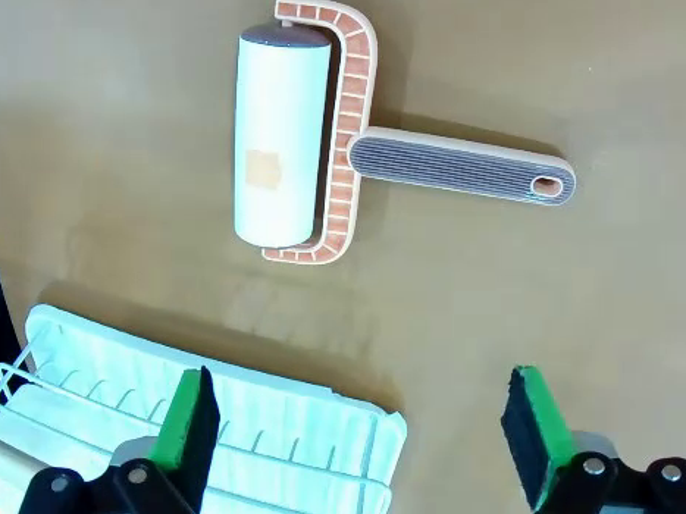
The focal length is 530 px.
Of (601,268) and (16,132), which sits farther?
(16,132)

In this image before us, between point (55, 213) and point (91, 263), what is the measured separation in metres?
0.047

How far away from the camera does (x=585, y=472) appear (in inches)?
3.63

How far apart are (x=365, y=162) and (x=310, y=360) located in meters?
0.177

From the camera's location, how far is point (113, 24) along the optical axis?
267 mm

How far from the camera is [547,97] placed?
0.803ft

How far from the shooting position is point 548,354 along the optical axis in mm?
333

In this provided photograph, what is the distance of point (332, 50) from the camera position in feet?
0.807

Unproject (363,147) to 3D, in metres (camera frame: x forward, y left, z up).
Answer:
(0.249, -0.009, 0.052)

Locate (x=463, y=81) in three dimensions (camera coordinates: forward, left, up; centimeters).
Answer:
(25.0, -5.9, 8.7)

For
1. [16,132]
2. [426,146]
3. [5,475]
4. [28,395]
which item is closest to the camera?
[426,146]

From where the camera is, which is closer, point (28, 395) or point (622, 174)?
point (622, 174)

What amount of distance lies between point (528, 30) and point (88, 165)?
28.0 cm

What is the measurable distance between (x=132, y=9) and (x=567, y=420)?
0.403 meters

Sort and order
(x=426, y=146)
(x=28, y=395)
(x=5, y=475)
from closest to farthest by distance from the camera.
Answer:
1. (x=426, y=146)
2. (x=5, y=475)
3. (x=28, y=395)

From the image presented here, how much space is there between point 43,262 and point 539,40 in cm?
38.8

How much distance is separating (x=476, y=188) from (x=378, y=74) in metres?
0.076

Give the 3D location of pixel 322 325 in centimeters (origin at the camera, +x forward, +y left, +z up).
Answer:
(35.7, 1.4, -4.6)

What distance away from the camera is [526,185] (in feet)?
0.813

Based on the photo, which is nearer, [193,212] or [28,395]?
[193,212]

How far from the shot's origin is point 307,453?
0.389m

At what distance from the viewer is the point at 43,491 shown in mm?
90

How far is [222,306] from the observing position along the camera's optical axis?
366 mm
